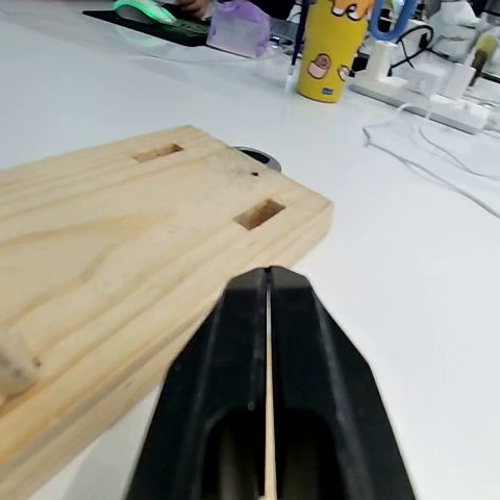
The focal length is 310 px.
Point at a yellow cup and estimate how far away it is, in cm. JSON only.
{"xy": [336, 21], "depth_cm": 39.1}
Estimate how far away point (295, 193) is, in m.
0.207
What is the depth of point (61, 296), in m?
0.119
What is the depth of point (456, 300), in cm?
19.7
